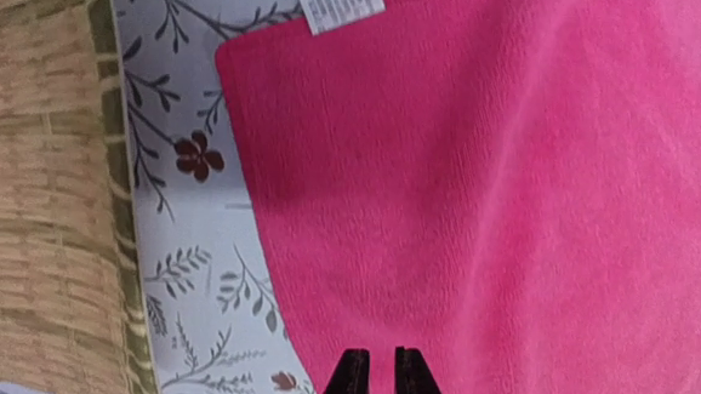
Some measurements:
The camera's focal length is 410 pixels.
To line up with the gripper, should the pink towel located at (509, 172) travel right or left across the picture?
A. left B. right
A
So the gripper's too close to the pink towel located at (509, 172) — which way should it move in the image, up or down?
A. down B. up
A
